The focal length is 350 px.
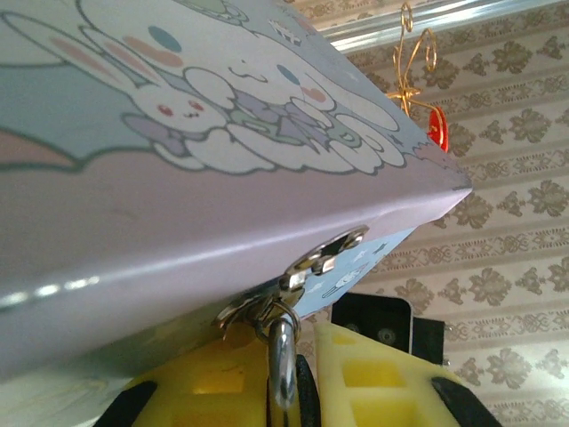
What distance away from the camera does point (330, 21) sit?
69.4 centimetres

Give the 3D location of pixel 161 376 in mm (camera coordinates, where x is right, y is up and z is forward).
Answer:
(-24, -31, 66)

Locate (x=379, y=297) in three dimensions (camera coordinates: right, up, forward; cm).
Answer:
(4.9, -4.5, 18.5)

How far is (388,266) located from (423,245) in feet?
0.254

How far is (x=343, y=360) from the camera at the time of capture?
71 mm

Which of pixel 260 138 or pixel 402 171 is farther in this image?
pixel 402 171

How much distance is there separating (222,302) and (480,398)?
0.706 m

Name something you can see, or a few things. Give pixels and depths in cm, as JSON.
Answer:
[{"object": "tin", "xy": [222, 222], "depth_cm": 4.9}]

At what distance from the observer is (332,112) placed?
0.311 feet

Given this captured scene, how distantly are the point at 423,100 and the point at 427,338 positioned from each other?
0.616m

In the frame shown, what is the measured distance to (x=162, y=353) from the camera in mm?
67

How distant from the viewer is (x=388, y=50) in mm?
723

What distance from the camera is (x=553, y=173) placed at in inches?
24.66

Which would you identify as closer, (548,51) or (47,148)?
(47,148)

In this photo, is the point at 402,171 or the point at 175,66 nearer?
the point at 175,66

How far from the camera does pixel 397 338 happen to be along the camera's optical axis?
17.7 cm

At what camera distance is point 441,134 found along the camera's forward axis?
1.533 ft

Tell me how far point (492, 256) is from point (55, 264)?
71.5 cm
